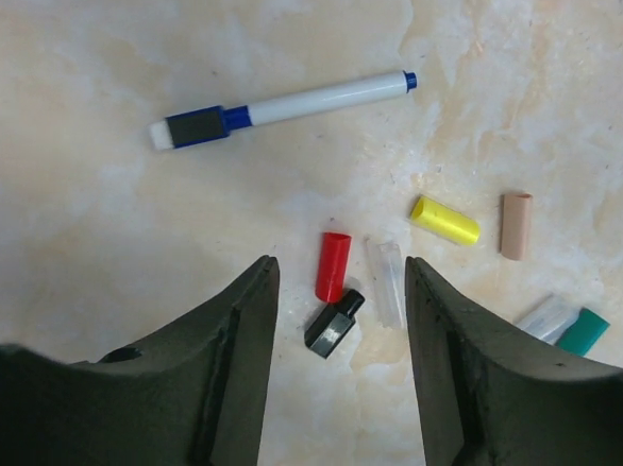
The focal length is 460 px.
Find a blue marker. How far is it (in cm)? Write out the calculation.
Position in the image: (197, 126)
Edges: (151, 136), (416, 78)
Size in the image = sqrt((416 - 151)**2 + (136 - 78)**2) = 271 px
Actual size ~ 11.1 cm
Depth = focal length * actual size / size in the image = 460 * 11.1 / 271 = 18.8 cm
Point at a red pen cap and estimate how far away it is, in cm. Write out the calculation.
Position in the image: (335, 242)
Edges: (326, 303), (338, 233)
Size in the image = sqrt((338 - 326)**2 + (303 - 233)**2) = 71 px
Actual size ~ 3.2 cm
Depth = focal length * actual size / size in the image = 460 * 3.2 / 71 = 20.7 cm
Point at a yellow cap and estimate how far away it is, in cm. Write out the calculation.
Position in the image: (432, 217)
Edges: (415, 208), (477, 238)
Size in the image = sqrt((477 - 415)**2 + (238 - 208)**2) = 69 px
Actual size ~ 3.2 cm
Depth = focal length * actual size / size in the image = 460 * 3.2 / 69 = 21.3 cm
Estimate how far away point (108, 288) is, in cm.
20.6
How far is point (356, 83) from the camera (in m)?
0.191
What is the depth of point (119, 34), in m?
0.185
